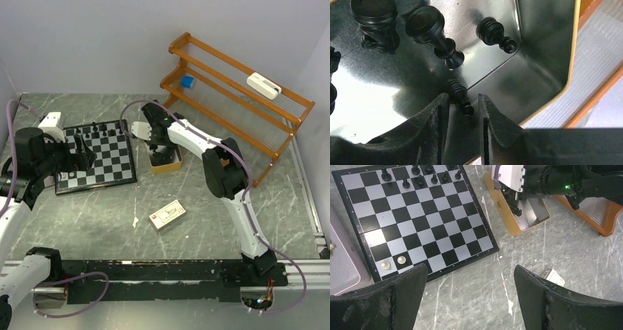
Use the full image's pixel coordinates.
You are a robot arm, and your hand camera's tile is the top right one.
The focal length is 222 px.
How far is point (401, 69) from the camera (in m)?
0.125
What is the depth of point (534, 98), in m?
0.144
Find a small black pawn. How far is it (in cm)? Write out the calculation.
Position in the image: (458, 92)
Edges: (453, 79), (467, 115)
Span in pixels = √((467 − 453)² + (115 − 79)²) = 39 px
Physical span ≈ 2.7 cm
Distance from the camera = focal length × physical span ÷ span in pixels = 222 × 2.7 ÷ 39 = 15.4 cm
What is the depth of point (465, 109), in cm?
14.8
